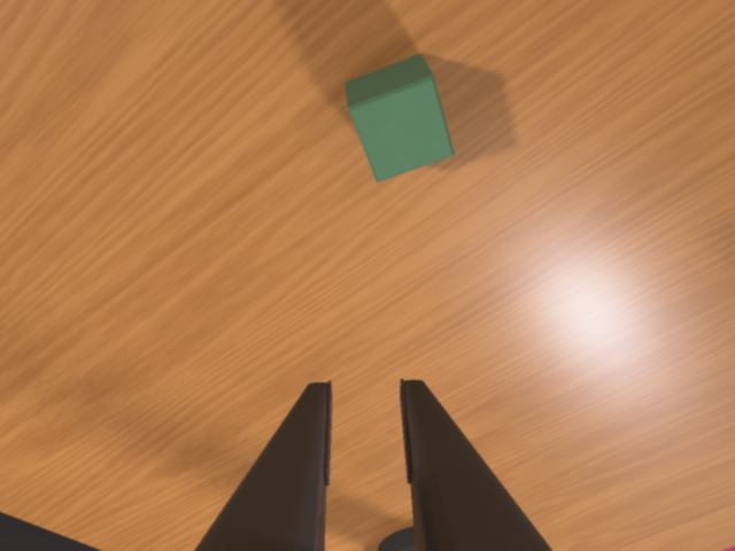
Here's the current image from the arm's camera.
| depth separation the cube at (399, 117) to pixel (510, 397) (millimeters) | 167 |
| pixel (502, 308) depth (from camera) (millimeters) | 323 |
| pixel (299, 510) z distance from camera (millimeters) | 78 |
| pixel (549, 507) range from camera (millimeters) | 475 |
| depth of pixel (279, 362) (millimeters) | 338 |
| depth to pixel (549, 180) (millimeters) | 272 |
| sensor-to-pixel (645, 55) distance (millimeters) | 237 |
